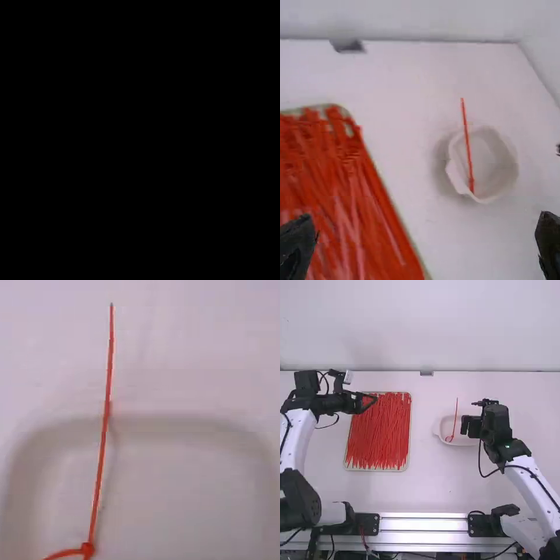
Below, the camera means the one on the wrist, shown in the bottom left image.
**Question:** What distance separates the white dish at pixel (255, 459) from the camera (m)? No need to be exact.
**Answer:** about 0.26 m

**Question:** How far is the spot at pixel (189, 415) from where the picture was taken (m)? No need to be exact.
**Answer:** about 0.27 m

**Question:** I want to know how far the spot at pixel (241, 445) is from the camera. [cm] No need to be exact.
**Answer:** about 27 cm

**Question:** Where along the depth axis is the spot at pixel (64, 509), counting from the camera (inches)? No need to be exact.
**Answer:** about 11 in

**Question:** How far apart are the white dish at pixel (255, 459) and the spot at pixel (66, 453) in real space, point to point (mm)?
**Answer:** about 139 mm

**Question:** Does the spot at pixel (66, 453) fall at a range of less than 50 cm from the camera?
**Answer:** yes

